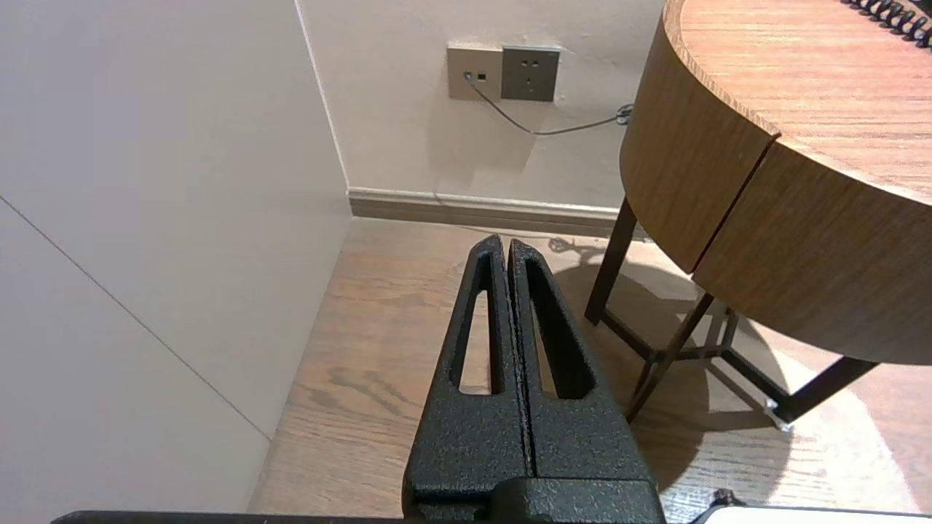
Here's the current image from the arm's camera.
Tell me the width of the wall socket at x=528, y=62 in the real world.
About 9.1 centimeters, judging by the image.

